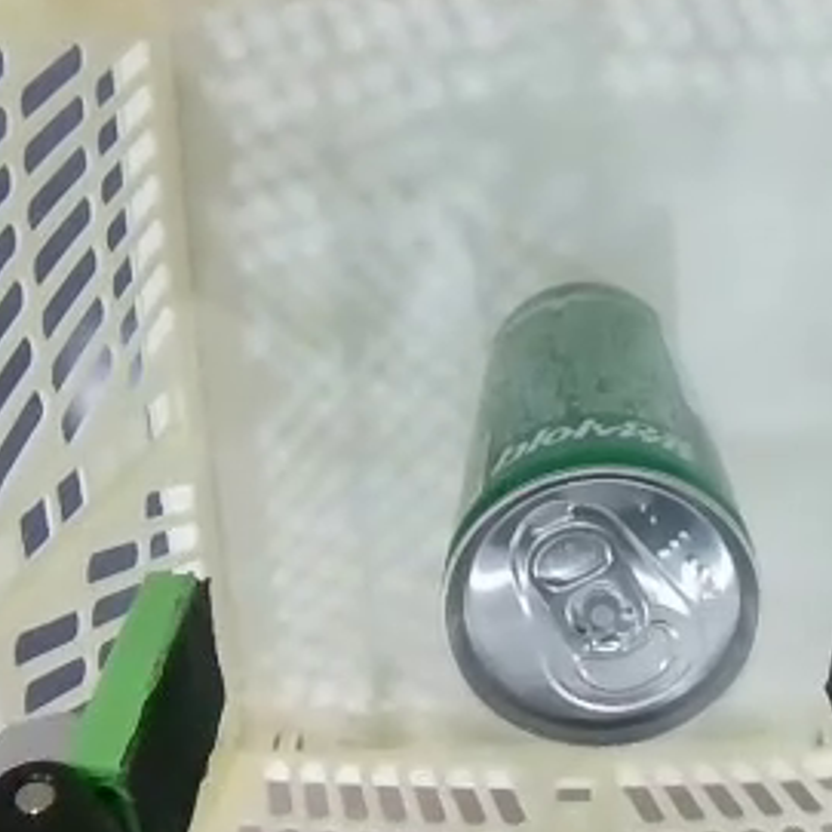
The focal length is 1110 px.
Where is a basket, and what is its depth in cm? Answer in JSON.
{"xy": [66, 102], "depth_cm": 23.3}
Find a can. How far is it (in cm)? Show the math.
Pixel: (600, 563)
Endpoints: (465, 512), (735, 512)
Size in pixels = 735 - 465 = 270 px
Actual size ~ 4.2 cm
Distance from the camera = focal length * actual size / size in pixels = 1110 * 4.2 / 270 = 17.3 cm
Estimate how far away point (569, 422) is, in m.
0.184
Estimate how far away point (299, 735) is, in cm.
32.7
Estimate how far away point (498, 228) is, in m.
0.291
